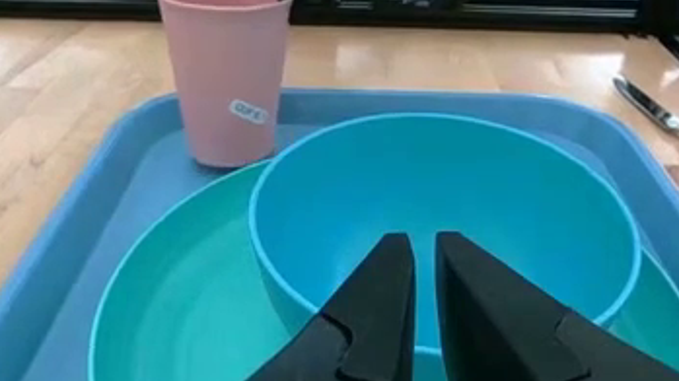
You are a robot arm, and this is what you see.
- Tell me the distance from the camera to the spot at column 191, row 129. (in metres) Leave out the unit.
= 0.406
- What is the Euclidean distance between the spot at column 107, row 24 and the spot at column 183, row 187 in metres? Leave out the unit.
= 0.323
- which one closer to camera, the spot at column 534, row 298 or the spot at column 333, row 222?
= spot at column 534, row 298
